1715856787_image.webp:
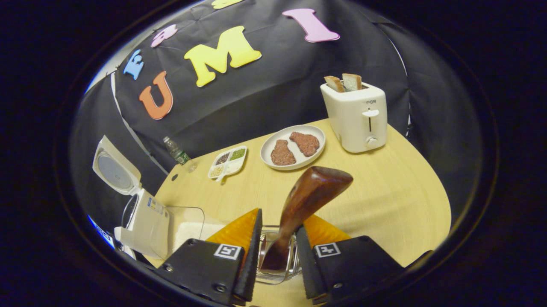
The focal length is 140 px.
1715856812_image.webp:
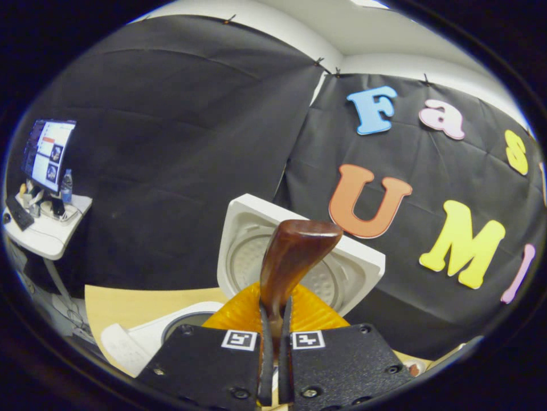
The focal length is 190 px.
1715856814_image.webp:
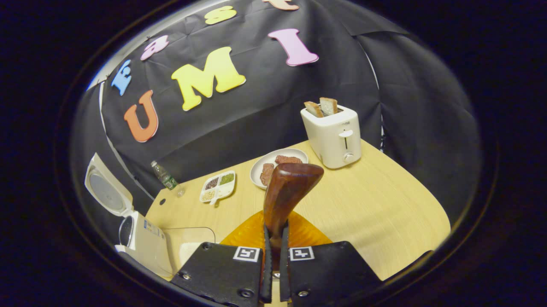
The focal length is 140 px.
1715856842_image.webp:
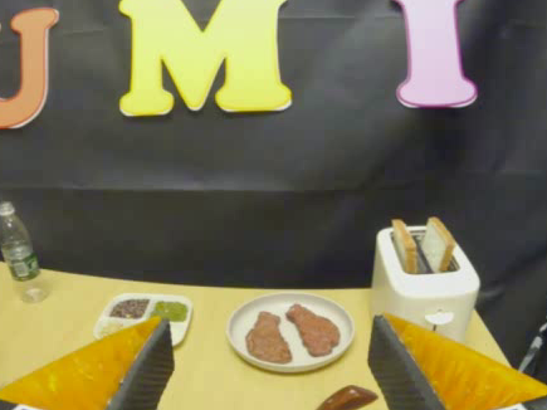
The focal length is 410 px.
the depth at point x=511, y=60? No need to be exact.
71 centimeters.
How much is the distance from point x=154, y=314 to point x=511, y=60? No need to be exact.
Straight line: 91 centimeters.
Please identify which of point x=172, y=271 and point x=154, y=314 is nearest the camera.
Point x=154, y=314 is in front.
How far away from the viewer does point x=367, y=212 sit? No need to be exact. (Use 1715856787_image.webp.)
Somewhere near 18 centimeters.
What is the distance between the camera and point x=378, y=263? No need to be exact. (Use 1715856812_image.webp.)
The depth is 17 centimeters.
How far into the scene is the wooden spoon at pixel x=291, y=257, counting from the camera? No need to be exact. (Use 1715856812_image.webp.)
Somewhere near 8 centimeters.
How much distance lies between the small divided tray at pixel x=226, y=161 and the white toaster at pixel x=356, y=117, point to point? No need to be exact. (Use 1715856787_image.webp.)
Straight line: 45 centimeters.
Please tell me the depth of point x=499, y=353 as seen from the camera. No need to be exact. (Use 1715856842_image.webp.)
Maybe 50 centimeters.
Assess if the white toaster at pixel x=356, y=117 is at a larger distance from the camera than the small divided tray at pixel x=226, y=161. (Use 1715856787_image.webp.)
No.
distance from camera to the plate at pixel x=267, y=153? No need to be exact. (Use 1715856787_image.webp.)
Roughly 43 centimeters.
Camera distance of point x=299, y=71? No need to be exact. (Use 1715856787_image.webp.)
Roughly 46 centimeters from the viewpoint.
